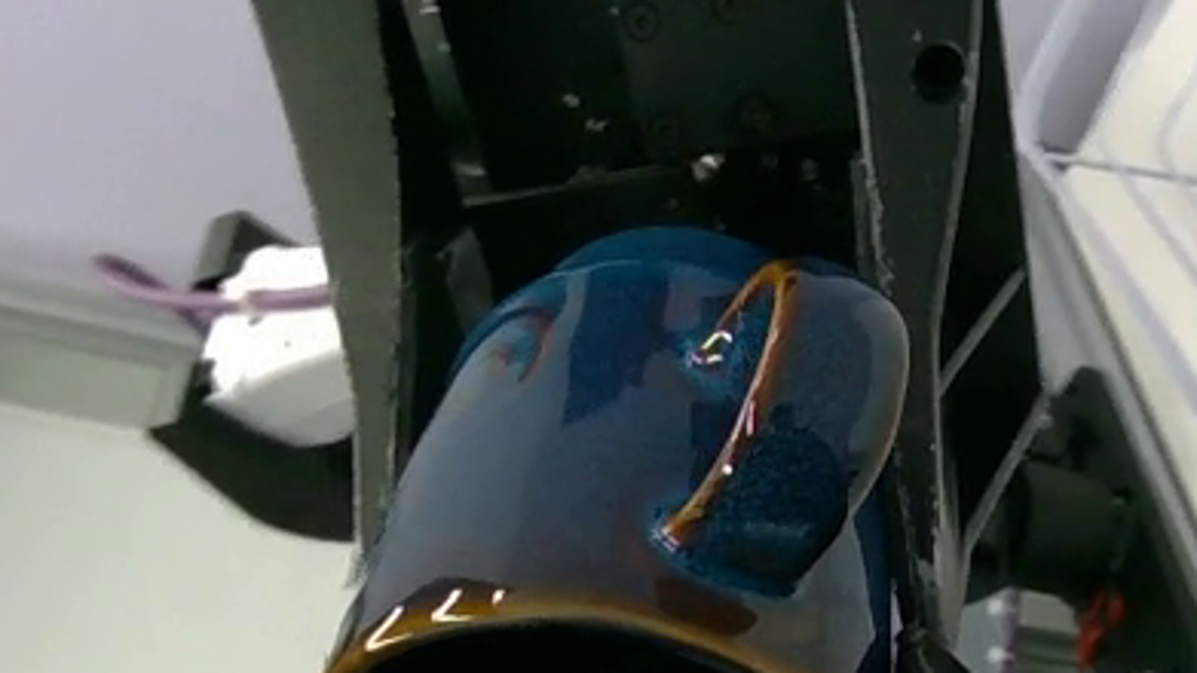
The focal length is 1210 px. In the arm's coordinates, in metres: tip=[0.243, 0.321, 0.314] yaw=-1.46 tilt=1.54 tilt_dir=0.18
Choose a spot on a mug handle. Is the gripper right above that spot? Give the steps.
Mug handle: at (800, 460)
Spot straight below the gripper: (763, 595)
Gap right in the image: about 0.036 m
Gap up in the image: about -0.006 m, after correcting for the viewing angle (in raw pixels, the point is above the landing spot)
Image right, in the arm's axes = (cos(yaw), sin(yaw)) = (cos(-1.46), sin(-1.46)) = (0.111, -0.994)
Image up, in the arm's axes = (-sin(yaw), cos(yaw)) = (0.994, 0.111)
Move = gap right * image right + gap up * image up = 0.036 * (0.111, -0.994) + (-0.006) * (0.994, 0.111) = (-0.002, -0.036) m
New position = tip + move = (0.243, 0.321) + (-0.002, -0.036) = (0.241, 0.285) m
Length of the move = sqrt((-0.002)^2 + (-0.036)^2) = 0.036 m
Lined up (within 0.02 m)? 0.036 >= 0.02, so no
